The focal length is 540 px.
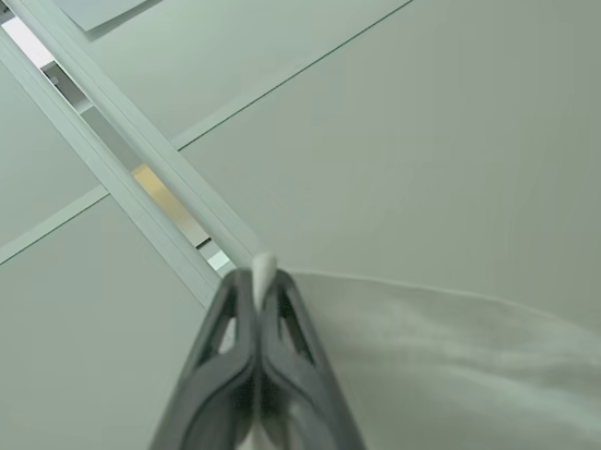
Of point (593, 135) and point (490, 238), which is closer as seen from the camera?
point (490, 238)

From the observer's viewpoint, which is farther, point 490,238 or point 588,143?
point 588,143

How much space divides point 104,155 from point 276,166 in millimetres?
147

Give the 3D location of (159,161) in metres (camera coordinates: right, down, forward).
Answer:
(-0.122, -0.055, 0.455)

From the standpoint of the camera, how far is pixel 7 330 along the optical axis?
0.378m

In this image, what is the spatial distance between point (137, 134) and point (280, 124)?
12.6cm

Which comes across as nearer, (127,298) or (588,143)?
(127,298)

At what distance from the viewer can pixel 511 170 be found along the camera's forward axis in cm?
48.4

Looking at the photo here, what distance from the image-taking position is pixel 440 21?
1.862ft

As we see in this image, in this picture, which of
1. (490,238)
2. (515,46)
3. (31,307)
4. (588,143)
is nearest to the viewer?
(31,307)

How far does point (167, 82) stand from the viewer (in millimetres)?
494

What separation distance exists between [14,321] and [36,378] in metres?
0.047

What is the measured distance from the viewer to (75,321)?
386 mm

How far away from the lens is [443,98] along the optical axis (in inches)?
20.30

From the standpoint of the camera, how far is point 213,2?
0.552 meters

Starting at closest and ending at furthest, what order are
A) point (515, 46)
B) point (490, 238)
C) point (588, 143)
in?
point (490, 238)
point (588, 143)
point (515, 46)

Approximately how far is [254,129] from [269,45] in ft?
0.312

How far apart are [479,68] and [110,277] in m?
0.394

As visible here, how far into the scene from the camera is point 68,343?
0.381 metres

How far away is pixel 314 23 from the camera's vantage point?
1.769ft

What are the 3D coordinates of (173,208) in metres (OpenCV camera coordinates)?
(-0.106, -0.014, 0.440)

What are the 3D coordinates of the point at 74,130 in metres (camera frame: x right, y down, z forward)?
(-0.195, -0.083, 0.447)

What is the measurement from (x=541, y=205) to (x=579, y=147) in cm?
7.0
